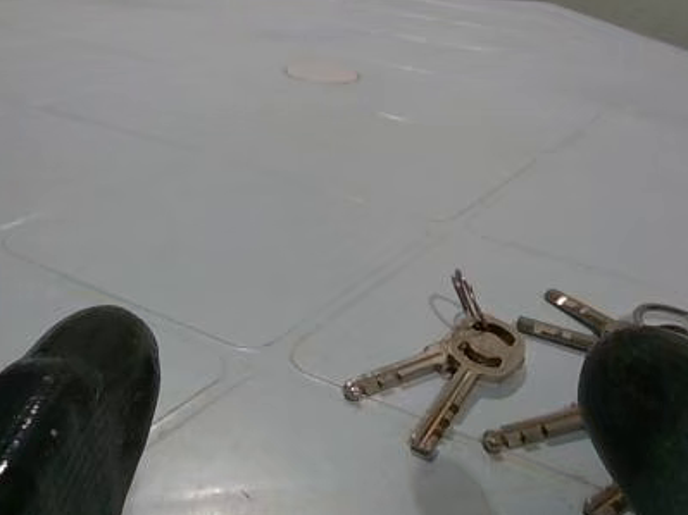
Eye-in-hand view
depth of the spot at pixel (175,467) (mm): 147
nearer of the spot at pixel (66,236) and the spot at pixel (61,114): spot at pixel (66,236)
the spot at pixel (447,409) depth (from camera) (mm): 172
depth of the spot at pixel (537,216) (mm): 285
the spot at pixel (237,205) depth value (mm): 264
